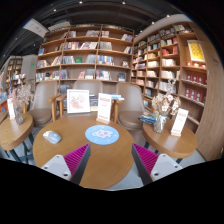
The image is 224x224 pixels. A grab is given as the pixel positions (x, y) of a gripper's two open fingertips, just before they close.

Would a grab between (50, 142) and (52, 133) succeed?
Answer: Yes

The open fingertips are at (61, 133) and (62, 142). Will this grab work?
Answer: No

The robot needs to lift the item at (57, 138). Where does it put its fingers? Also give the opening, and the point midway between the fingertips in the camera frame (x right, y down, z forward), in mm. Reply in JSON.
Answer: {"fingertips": [[50, 143], [59, 134]], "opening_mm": 90, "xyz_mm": [-306, 147, 383]}

